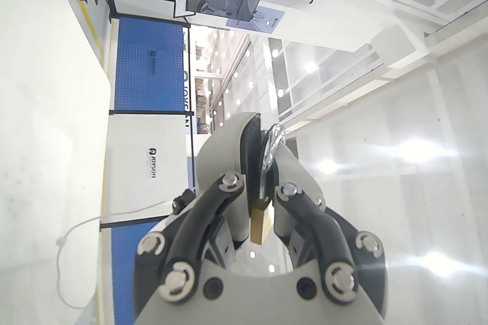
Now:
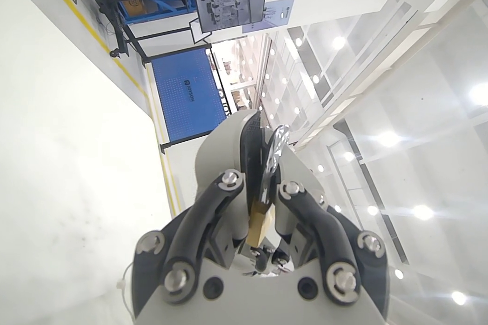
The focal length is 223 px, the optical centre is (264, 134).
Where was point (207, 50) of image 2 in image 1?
[185, 29]
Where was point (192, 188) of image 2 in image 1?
[125, 165]
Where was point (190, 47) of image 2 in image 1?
[167, 19]
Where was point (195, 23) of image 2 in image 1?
out of view
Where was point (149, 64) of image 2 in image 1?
[116, 21]
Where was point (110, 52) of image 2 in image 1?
out of view
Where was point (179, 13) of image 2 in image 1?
out of view
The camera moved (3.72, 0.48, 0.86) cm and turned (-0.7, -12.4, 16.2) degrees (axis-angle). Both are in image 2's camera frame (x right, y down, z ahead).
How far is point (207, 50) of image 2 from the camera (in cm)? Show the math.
In image 1: (185, 29)
Lens distortion: small
Corrected for the turn = (185, 29) rotated by (0.7, 12.4, -16.2) degrees = (211, 51)
Parallax in x = 211 − 207 = 4 px, too small to triangulate
Depth by eye ≈ 381.8 cm
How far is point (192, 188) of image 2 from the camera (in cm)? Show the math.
In image 1: (125, 165)
Lens distortion: small
Corrected for the turn = (125, 165) rotated by (0.7, 12.4, -16.2) degrees = (196, 187)
Parallax in x = 196 − 192 = 4 px, too small to triangulate
Depth by eye ≈ 329.9 cm
